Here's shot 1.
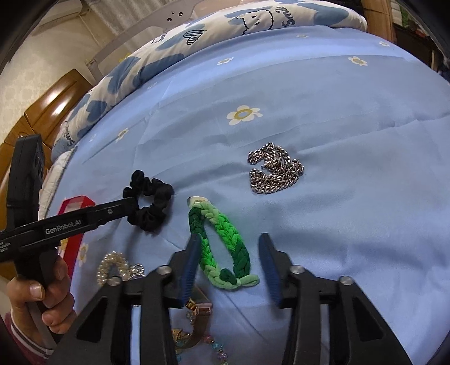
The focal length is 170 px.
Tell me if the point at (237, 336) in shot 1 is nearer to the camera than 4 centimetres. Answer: No.
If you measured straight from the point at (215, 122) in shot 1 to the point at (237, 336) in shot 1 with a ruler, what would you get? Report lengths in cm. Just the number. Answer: 24.2
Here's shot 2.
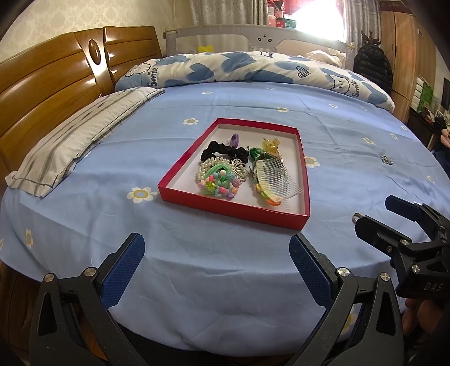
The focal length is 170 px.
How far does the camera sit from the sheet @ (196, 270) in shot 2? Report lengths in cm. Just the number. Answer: 17.3
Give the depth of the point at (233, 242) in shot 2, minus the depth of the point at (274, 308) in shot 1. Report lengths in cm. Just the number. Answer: 10.3
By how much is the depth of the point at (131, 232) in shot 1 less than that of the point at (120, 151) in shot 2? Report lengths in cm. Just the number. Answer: 20.5
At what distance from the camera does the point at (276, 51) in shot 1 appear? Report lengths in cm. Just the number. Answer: 32.4
